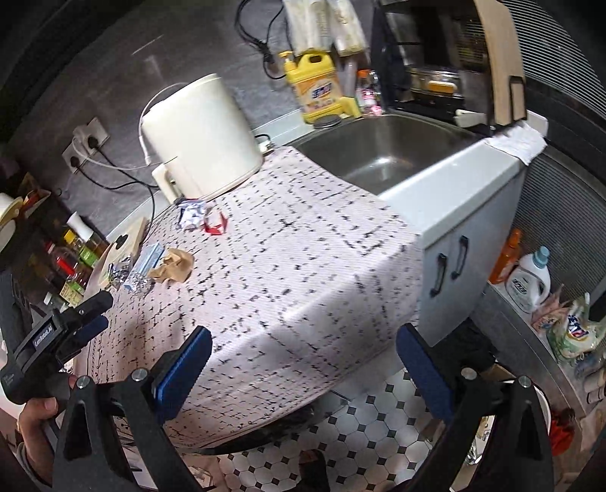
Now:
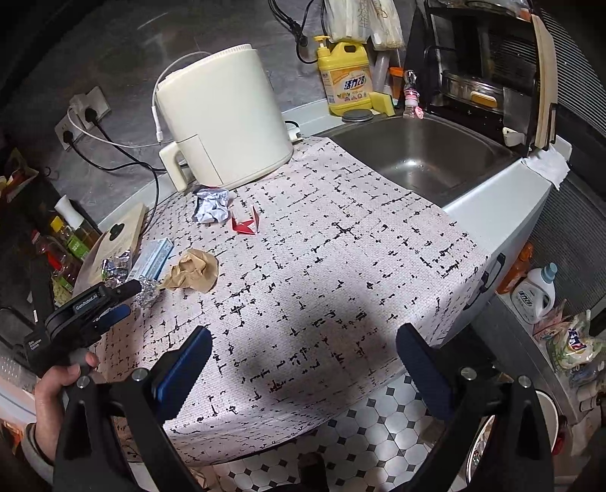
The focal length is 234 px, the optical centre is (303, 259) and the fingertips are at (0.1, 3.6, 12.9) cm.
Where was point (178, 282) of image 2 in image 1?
[159, 273]
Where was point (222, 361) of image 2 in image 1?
[187, 332]
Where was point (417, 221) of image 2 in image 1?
[349, 210]
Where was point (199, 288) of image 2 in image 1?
[177, 279]
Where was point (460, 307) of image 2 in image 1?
[411, 290]
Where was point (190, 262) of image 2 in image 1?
[171, 259]
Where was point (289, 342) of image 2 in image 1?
[232, 314]
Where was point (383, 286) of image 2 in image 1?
[309, 267]
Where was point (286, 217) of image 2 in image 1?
[247, 218]
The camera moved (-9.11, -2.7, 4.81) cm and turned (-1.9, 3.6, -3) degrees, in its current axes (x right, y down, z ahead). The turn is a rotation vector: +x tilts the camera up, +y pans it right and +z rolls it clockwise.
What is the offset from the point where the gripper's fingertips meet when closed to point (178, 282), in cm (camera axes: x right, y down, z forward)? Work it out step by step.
In image 1: (159, 273)
Lens distortion: too large to triangulate
Depth by eye ≈ 25.6 cm
Right of the camera ≈ -15.2 cm
Down from the camera ≈ 2.8 cm
Offset = (right, down, depth) − fingertips = (-15.2, 2.8, 25.6) − (0.1, 3.6, 12.9) = (-15.3, -0.8, 12.7) cm
Would the fingertips close on that exact spot? no
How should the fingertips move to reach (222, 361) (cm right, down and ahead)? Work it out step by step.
In image 1: (187, 332)
Lens distortion: too large to triangulate
Depth by eye ≈ 21.4 cm
Right of the camera ≈ -8.3 cm
Down from the camera ≈ 10.6 cm
Offset = (right, down, depth) − fingertips = (-8.3, 10.6, 21.4) − (0.1, 3.6, 12.9) = (-8.4, 7.0, 8.5) cm
Would the fingertips close on that exact spot? no
